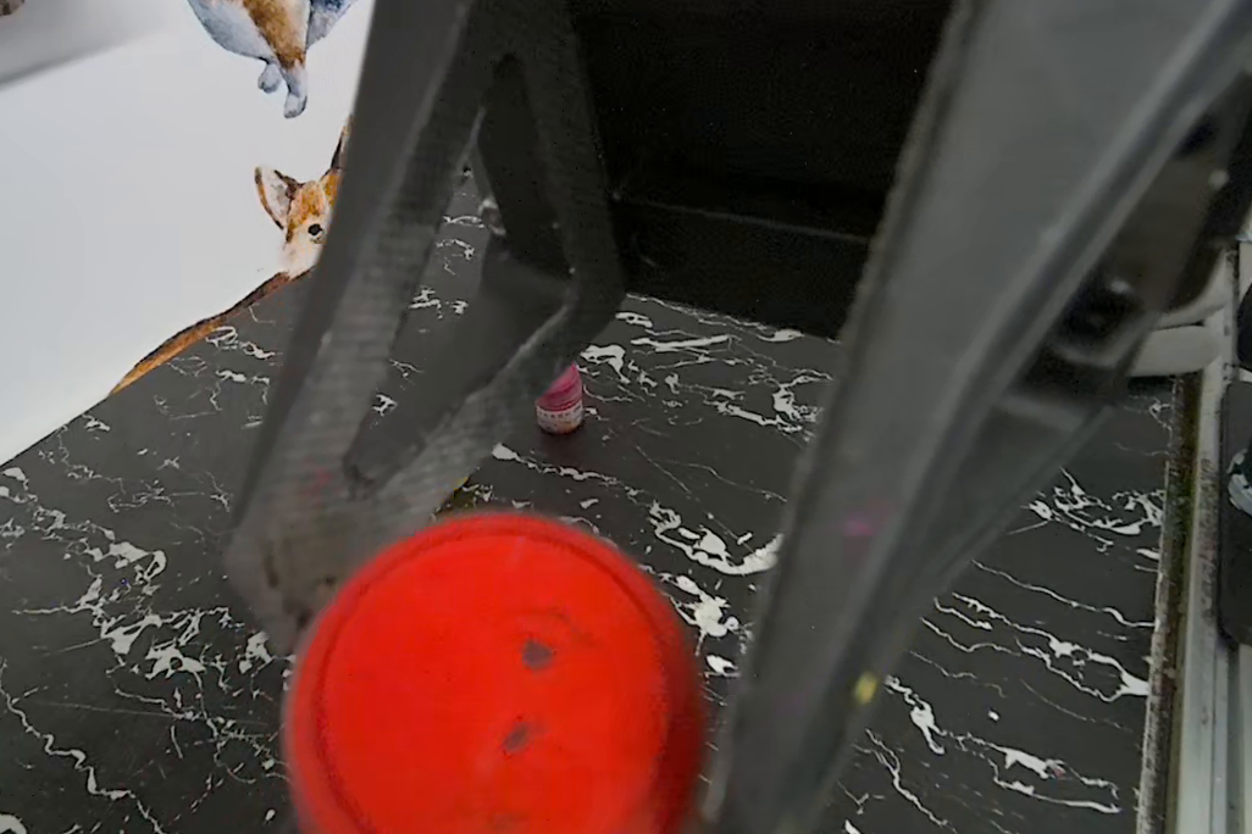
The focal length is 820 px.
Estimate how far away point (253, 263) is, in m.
0.821
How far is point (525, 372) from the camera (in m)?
0.116
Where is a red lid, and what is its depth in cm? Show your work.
Location: (496, 700)
Edge pixels: (284, 735), (690, 802)
Size in pixels = sqrt((690 - 284)**2 + (802 - 735)**2) = 411 px
Real size ~ 2.9 cm
Distance = focal length * real size / size in pixels = 820 * 2.9 / 411 = 5.8 cm
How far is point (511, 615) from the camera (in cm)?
6.3
